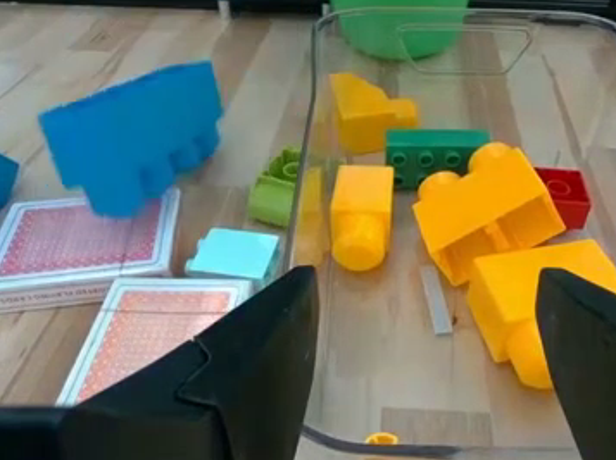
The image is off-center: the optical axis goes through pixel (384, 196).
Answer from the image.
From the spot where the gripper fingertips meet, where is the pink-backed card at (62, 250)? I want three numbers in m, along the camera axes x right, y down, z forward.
-0.173, 0.009, 0.174
